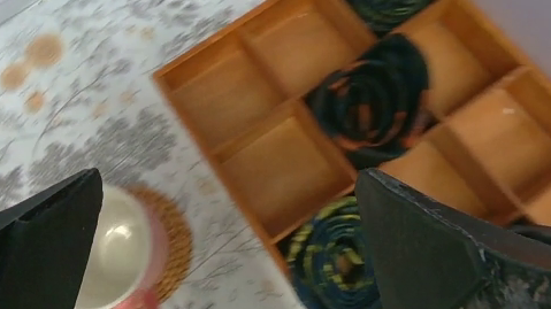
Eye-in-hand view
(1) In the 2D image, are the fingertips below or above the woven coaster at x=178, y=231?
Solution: above
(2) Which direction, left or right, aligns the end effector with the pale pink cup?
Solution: left
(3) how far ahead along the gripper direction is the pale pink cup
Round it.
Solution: 0.02 m
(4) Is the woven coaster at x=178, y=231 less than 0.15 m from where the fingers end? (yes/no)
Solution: no
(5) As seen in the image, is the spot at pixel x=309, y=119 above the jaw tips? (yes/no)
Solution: yes
